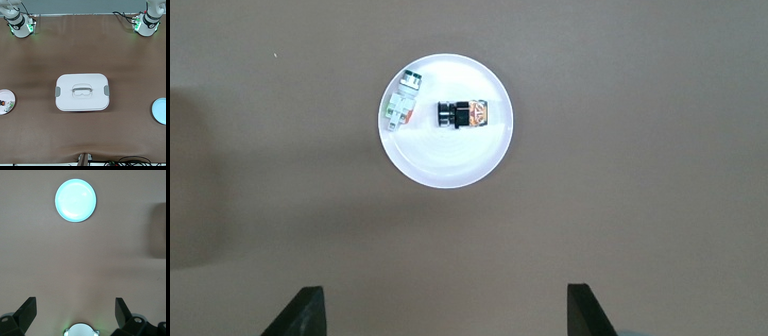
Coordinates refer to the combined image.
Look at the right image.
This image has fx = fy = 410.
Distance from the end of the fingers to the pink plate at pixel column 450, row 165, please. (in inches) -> Roughly 16.7 inches.
